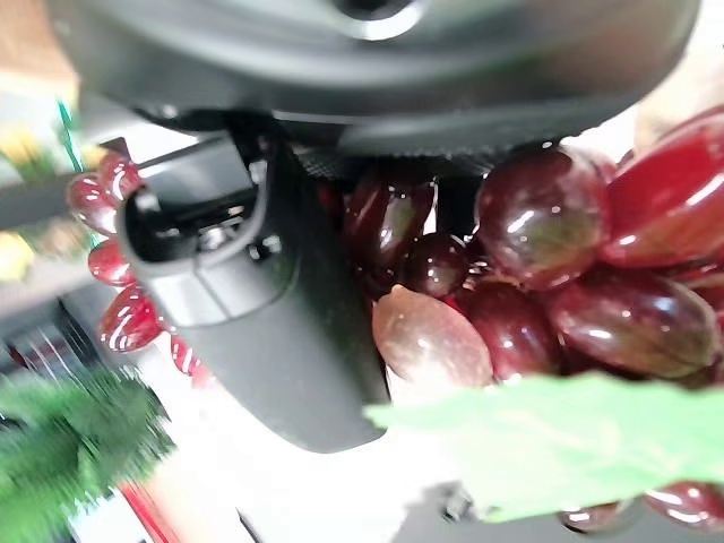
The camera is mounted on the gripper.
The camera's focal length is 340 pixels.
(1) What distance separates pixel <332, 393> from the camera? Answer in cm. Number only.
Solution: 8.3
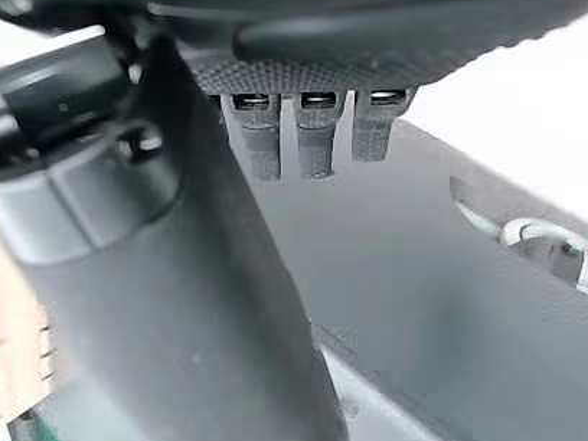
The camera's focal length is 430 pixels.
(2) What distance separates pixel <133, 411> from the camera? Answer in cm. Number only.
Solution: 7.7
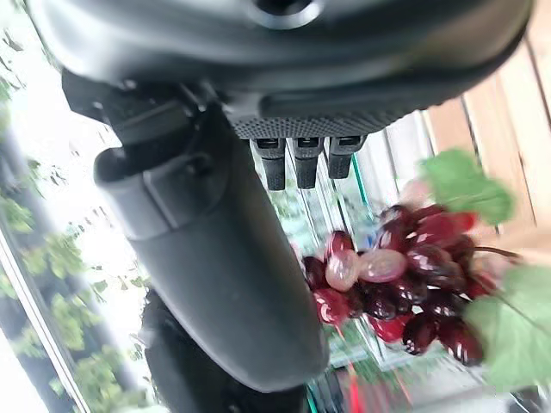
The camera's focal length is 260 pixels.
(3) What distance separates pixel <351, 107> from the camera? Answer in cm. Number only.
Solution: 6.8
